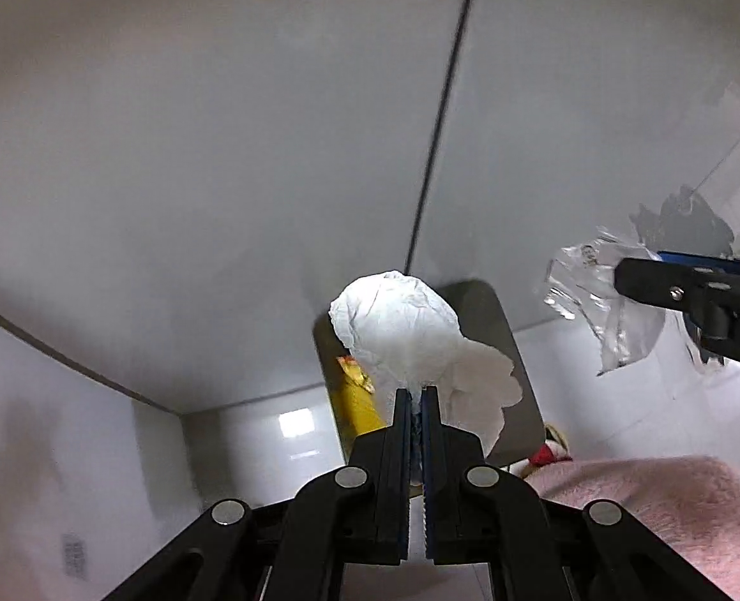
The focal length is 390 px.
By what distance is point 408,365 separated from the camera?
0.126 meters

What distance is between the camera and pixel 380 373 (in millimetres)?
127

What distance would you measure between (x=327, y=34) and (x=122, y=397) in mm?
488

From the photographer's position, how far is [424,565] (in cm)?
58.6

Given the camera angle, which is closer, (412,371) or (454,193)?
(412,371)

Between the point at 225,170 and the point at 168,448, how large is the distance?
0.501m

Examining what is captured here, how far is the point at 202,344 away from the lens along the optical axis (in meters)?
0.388

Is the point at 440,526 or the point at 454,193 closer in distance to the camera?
the point at 440,526

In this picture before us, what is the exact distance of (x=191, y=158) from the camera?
0.181 meters

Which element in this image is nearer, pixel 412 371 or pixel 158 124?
pixel 412 371

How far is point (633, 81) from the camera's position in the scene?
0.602 feet

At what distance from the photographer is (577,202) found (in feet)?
1.041

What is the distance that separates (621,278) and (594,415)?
2.315ft

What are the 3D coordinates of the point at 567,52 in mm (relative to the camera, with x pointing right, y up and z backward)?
(103, 138, -164)

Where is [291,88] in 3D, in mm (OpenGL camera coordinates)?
(-39, 98, -162)

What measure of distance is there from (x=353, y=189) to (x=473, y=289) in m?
0.213

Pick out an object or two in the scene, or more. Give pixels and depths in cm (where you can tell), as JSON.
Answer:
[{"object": "crumpled white tissue", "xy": [401, 324], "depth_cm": 13.4}, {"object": "open bin", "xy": [500, 337]}]

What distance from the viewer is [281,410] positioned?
26.94 inches
